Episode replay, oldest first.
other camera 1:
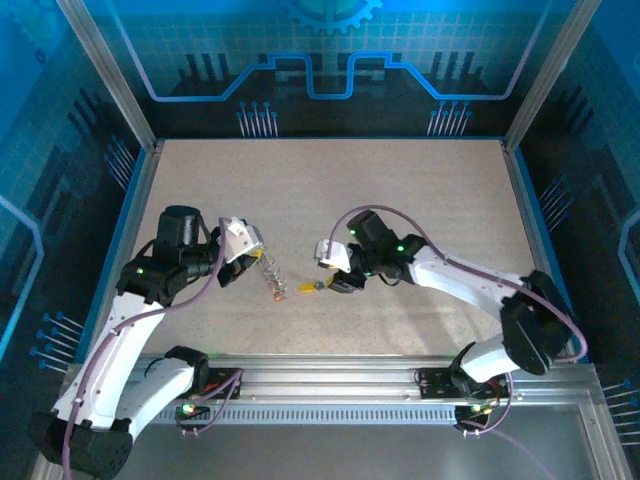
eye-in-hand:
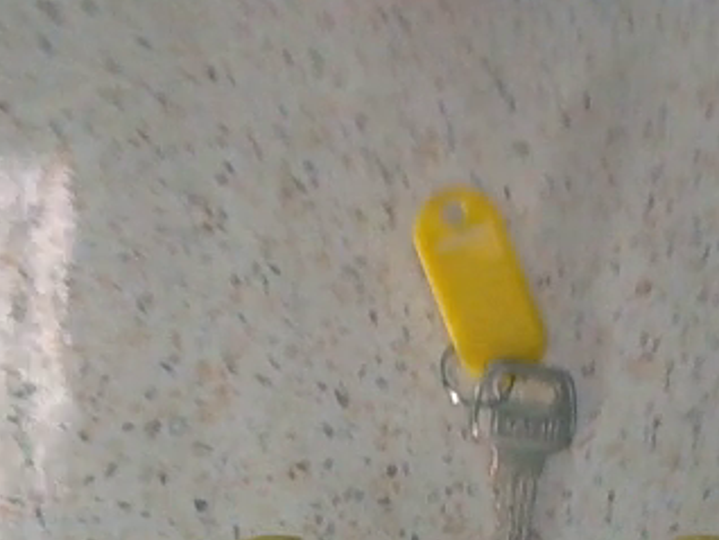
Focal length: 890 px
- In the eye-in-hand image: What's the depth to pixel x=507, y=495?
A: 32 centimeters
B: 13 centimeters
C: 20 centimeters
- C
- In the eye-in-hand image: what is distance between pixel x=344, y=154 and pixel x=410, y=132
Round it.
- 2 centimeters
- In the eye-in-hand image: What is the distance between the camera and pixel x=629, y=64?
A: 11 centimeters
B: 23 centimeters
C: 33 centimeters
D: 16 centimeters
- B
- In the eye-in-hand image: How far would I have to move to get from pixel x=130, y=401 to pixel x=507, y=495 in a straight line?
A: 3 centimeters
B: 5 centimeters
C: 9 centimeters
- C
